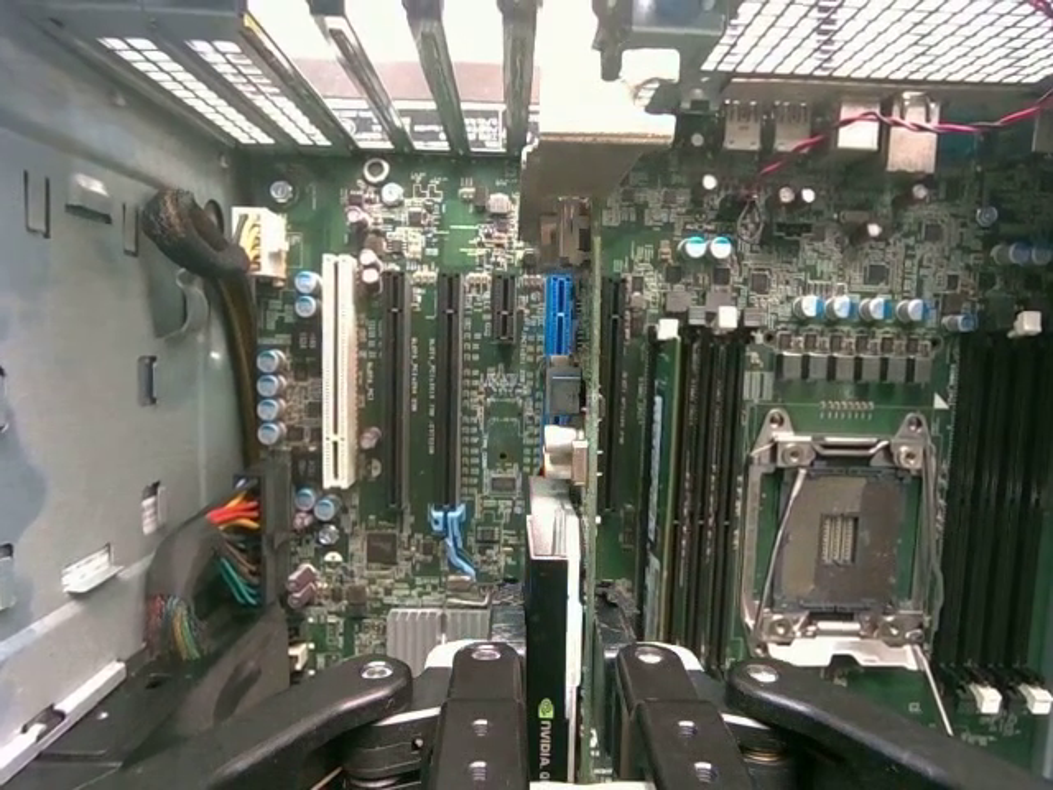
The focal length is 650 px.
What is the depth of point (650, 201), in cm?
24.6
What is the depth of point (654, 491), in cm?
24.1
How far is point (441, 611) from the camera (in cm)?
25.6
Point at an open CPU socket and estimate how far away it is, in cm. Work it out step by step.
Pixel: (841, 550)
Opposite edges: (835, 655), (843, 436)
Size in pixels = sqrt((843 - 835)^2 + (655 - 436)^2) = 219 px
Real size: about 8.7 cm
Depth = focal length * real size / size in pixels = 650 * 8.7 / 219 = 25.8 cm
